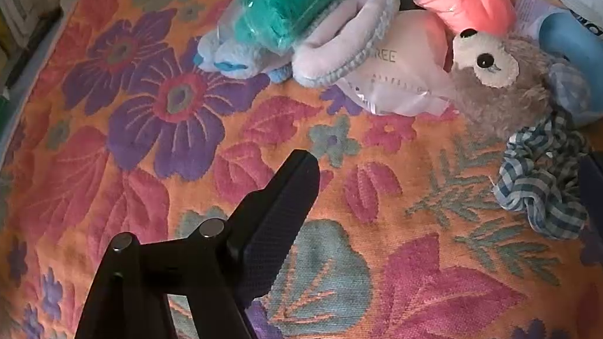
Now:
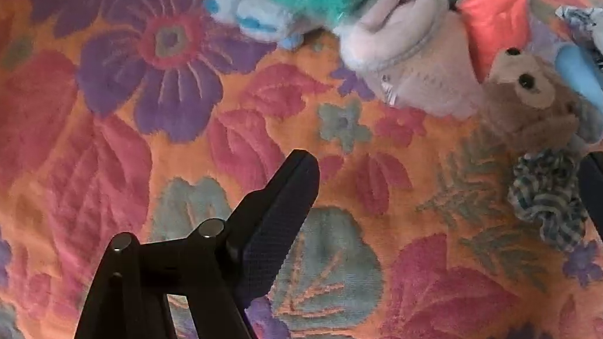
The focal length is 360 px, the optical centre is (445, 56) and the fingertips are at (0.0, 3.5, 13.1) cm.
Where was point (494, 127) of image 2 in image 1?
[466, 116]
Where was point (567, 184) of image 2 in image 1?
[564, 162]
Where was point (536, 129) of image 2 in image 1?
[499, 110]
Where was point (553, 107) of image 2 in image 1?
[516, 83]
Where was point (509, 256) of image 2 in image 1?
[511, 250]
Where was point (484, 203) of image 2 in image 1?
[480, 197]
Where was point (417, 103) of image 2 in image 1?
[390, 107]
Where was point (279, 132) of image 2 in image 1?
[273, 158]
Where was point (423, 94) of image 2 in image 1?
[391, 97]
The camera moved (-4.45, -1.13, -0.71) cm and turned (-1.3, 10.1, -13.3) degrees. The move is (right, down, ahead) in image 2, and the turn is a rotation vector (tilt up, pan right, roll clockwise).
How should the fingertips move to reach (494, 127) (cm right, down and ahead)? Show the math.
Match in image 1: (466, 116)
Lens distortion: small
Without the rotation = (466, 116) rotated by (1.3, -10.1, 13.3) degrees = (389, 104)
Parallax in x = 389 - 494 = -105 px
Pixels from centre = 389 - 445 = -56 px
Depth = (focal length * move right - pixels from centre * move ahead) / parallax = (360 * (-4.45) - (-56) * (-0.71)) / (-105) = (-1602 - 39.76) / (-105) = -1641.76 / (-105) = 15.6 cm
Right of the camera = (x - centre x) * depth / focal length = (494 - 445) * 15.6 / 360 = 2.1 cm
Down from the camera = (y - centre y) * depth / focal length = (127 - 56) * 15.6 / 360 = 3.1 cm
Offset = (right, down, depth) - fingertips = (2.1, 3.1, 15.6) - (0.0, 3.5, 13.1) = (2.1, -0.4, 2.5) cm
Would the fingertips close on that exact spot? no
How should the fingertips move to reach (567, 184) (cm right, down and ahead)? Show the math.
Match in image 1: (564, 162)
Lens distortion: significant, but it mostly cancels in the depth
Without the rotation = (564, 162) rotated by (1.3, -10.1, 13.3) degrees = (472, 166)
Parallax in x = 472 - 567 = -95 px
Pixels from centre = 472 - 445 = 27 px
Depth = (focal length * move right - pixels from centre * move ahead) / parallax = (360 * (-4.45) - 27 * (-0.71)) / (-95) = (-1602 - (-19.17)) / (-95) = -1582.83 / (-95) = 16.7 cm
Right of the camera: about 6.2 cm
Down from the camera: about 6.5 cm
Offset = (right, down, depth) - fingertips = (6.2, 6.5, 16.7) - (0.0, 3.5, 13.1) = (6.2, 3.0, 3.6) cm
Would the fingertips close on that exact spot? no
